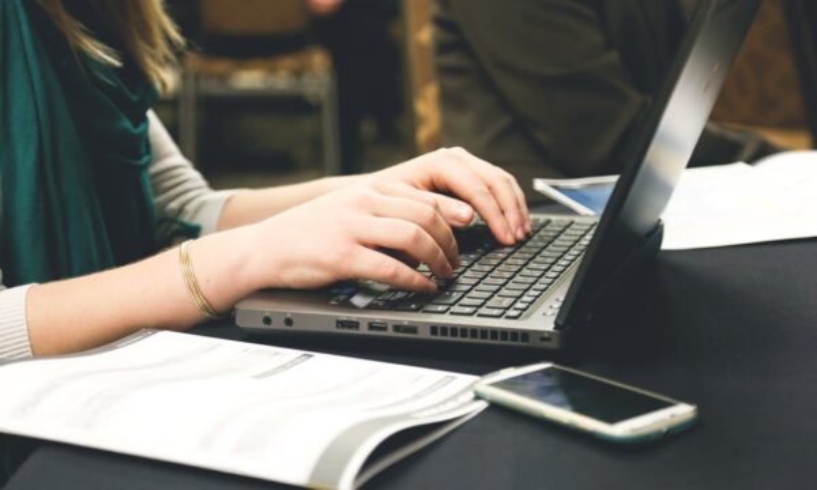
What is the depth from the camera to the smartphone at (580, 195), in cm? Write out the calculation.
Opposite edges: (533, 185), (616, 182)
Physical size across the view: about 7.6 cm
Size in pixels = sqrt((616 - 533)^2 + (185 - 182)^2) = 83 px
Focal length: about 1860 px
Distance from the camera = focal length * physical size / size in pixels = 1860 * 7.6 / 83 = 170.3 cm
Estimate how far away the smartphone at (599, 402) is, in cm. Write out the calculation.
Opposite edges: (487, 374), (678, 429)
Physical size across the view: about 11.9 cm
Size in pixels = sqrt((678 - 487)^2 + (429 - 374)^2) = 199 px
Distance from the camera = focal length * physical size / size in pixels = 1860 * 11.9 / 199 = 111.2 cm
